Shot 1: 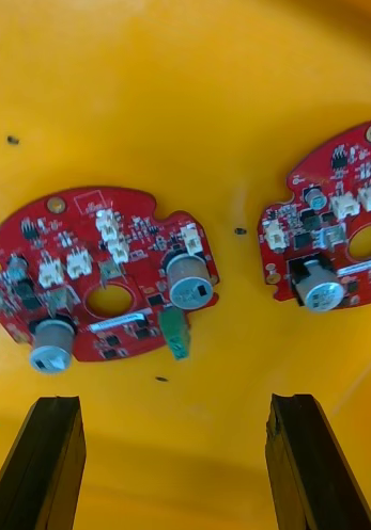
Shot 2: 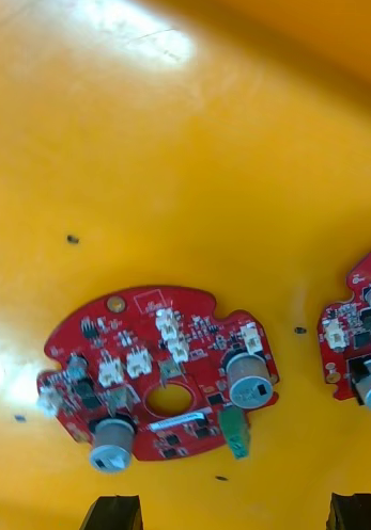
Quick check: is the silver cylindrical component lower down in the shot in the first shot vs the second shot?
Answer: No
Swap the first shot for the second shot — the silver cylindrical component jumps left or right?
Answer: Right
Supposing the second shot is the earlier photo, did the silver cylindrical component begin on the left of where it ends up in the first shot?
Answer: No
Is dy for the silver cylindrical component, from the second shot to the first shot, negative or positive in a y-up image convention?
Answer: Positive
